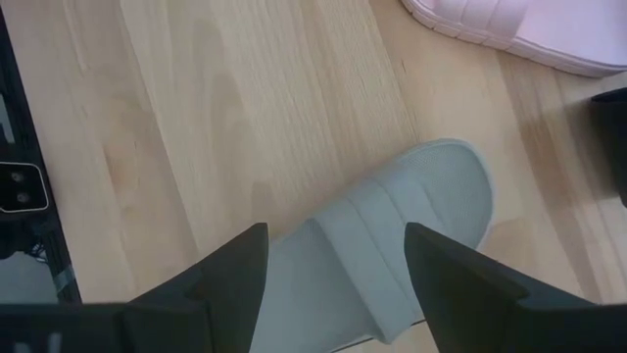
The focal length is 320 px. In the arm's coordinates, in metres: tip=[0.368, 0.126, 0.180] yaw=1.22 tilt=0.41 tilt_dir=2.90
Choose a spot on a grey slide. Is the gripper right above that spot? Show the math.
Grey slide: at (340, 300)
Going straight down, the gripper lands at: (333, 214)
Offset right in the picture ≈ 0.005 m
Offset up in the picture ≈ -0.063 m
Picture right, in the arm's axes = (cos(yaw), sin(yaw)) = (cos(1.22), sin(1.22)) = (0.344, 0.939)
Picture up, in the arm's axes = (-sin(yaw), cos(yaw)) = (-0.939, 0.344)
Move = offset right × picture right + offset up × picture up = 0.005 × (0.344, 0.939) + (-0.063) × (-0.939, 0.344) = (0.061, -0.017) m
Goal = tip + move = (0.368, 0.126) + (0.061, -0.017) = (0.429, 0.109) m
Length of the move = √(0.061² + (-0.017)²) = 0.063 m
Lined up (within 0.02 m)? 0.063 ≥ 0.02, so no
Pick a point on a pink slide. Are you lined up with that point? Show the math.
Pink slide: at (566, 33)
Going straight down, the gripper lands at: (333, 214)
Offset right in the picture ≈ 0.210 m
Offset up in the picture ≈ 0.156 m
Picture right, in the arm's axes = (cos(yaw), sin(yaw)) = (cos(1.22), sin(1.22)) = (0.344, 0.939)
Picture up, in the arm's axes = (-sin(yaw), cos(yaw)) = (-0.939, 0.344)
Move = offset right × picture right + offset up × picture up = 0.210 × (0.344, 0.939) + 0.156 × (-0.939, 0.344) = (-0.074, 0.251) m
Goal = tip + move = (0.368, 0.126) + (-0.074, 0.251) = (0.294, 0.377) m
Length of the move = √((-0.074)² + 0.251²) = 0.262 m
Lined up (within 0.02 m)? 0.262 ≥ 0.02, so no
